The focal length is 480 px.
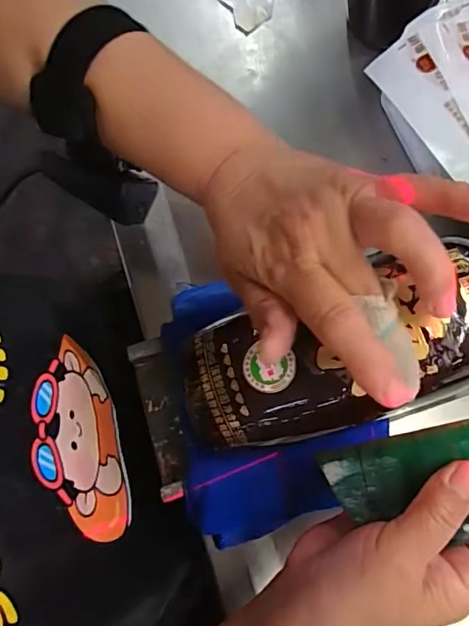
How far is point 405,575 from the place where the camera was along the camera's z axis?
0.650 ft

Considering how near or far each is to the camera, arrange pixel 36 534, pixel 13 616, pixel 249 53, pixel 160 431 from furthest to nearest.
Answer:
pixel 249 53
pixel 160 431
pixel 36 534
pixel 13 616

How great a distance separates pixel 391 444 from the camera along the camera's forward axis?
0.752ft

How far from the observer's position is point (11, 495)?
22.7 cm

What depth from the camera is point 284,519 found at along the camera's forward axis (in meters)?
0.29

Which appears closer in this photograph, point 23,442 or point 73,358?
point 23,442

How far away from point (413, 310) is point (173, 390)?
0.585 feet

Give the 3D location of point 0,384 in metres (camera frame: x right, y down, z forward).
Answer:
(-0.098, 0.031, 0.221)

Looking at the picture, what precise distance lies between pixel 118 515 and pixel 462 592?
0.19 metres

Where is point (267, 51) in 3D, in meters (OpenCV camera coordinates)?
(0.033, -0.235, 0.438)

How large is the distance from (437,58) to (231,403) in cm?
29.4

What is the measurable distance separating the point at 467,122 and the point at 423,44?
0.07 meters

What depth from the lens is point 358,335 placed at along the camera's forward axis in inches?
7.48

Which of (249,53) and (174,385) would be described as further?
(249,53)

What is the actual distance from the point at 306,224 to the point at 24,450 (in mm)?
171

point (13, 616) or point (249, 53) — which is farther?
point (249, 53)

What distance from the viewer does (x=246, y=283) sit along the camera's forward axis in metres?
0.23

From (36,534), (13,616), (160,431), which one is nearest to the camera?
(13,616)

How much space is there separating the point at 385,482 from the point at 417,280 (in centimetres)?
10.7

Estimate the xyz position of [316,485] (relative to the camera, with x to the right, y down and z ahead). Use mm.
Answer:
(53, 109, 294)

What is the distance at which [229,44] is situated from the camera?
1.421 feet

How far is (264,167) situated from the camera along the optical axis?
241 millimetres

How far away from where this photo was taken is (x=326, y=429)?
0.26m
